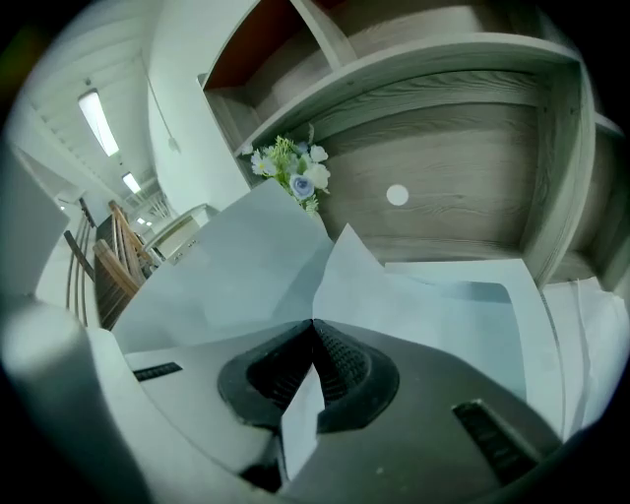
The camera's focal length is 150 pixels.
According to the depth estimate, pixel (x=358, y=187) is 34 cm from the camera.
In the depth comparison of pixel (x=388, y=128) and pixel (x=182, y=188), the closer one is pixel (x=388, y=128).
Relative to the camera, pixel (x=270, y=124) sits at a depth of 21 cm.
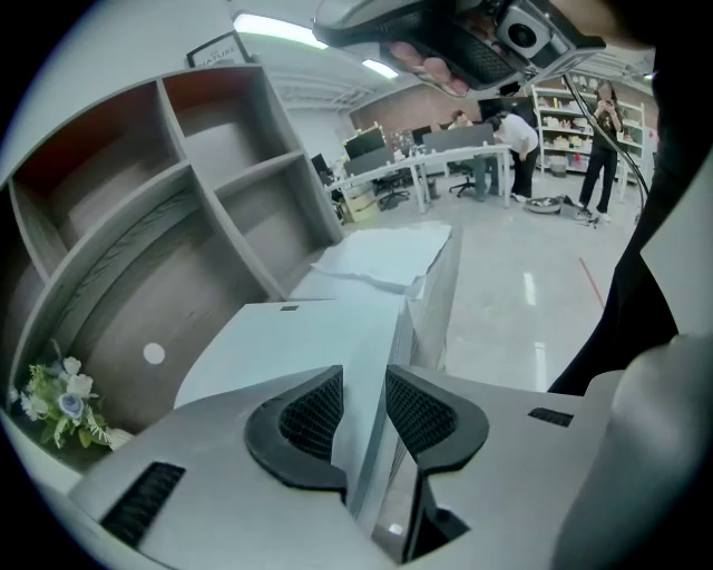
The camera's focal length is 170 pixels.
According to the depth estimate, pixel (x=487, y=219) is 156 cm from the camera.
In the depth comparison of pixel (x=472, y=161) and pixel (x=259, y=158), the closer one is pixel (x=259, y=158).
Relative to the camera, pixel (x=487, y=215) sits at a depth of 162 cm.
